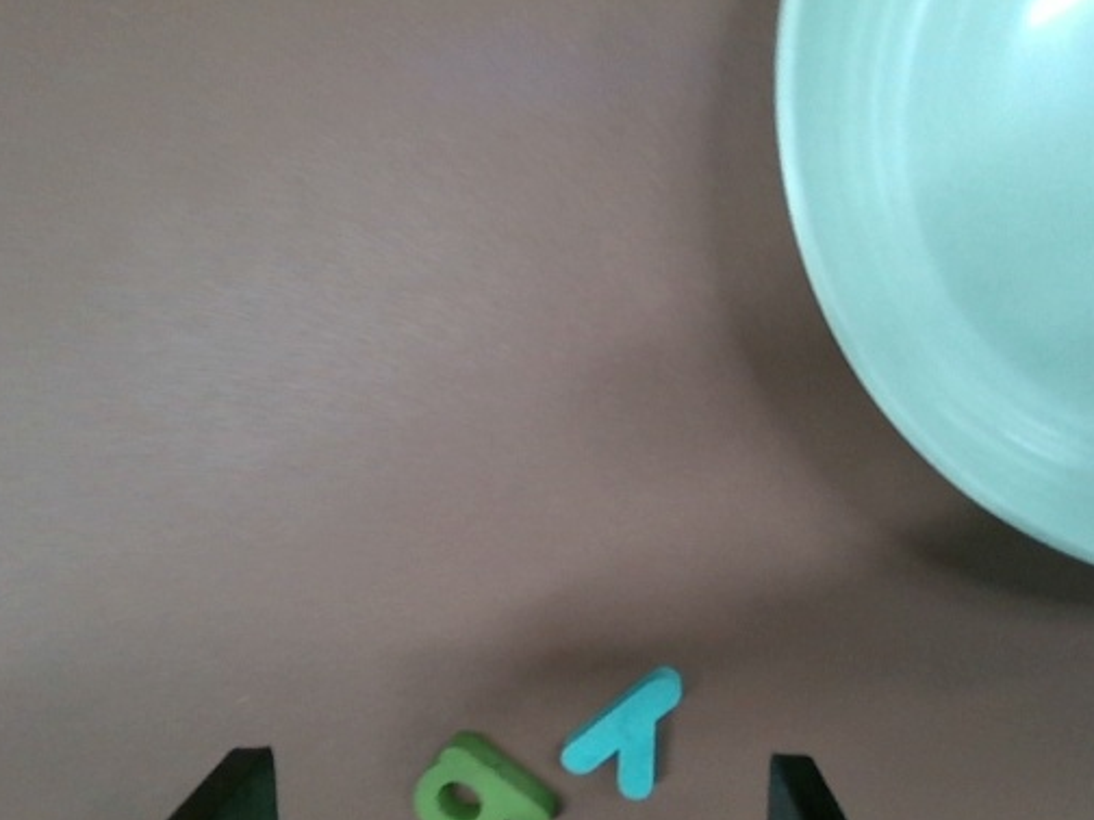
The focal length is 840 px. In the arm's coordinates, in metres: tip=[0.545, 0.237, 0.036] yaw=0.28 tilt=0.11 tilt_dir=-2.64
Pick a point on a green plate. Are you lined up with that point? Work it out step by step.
Green plate: pixel (1038, 272)
Going straight down, the gripper lands at: (560, 681)
Gap right in the picture ≈ 0.105 m
Gap up in the picture ≈ 0.097 m
Picture right, in the arm's axes = (cos(yaw), sin(yaw)) = (cos(0.28), sin(0.28)) = (0.961, 0.276)
Picture up, in the arm's axes = (-sin(yaw), cos(yaw)) = (-0.276, 0.961)
Move = gap right · picture right + gap up · picture up = 0.105 · (0.961, 0.276) + 0.097 · (-0.276, 0.961) = (0.074, 0.122) m
Target = tip + move = (0.545, 0.237) + (0.074, 0.122) = (0.619, 0.359) m
Distance to move = √(0.074² + 0.122²) = 0.143 m
Lined up (within 0.02 m)? 0.143 ≥ 0.02, so no
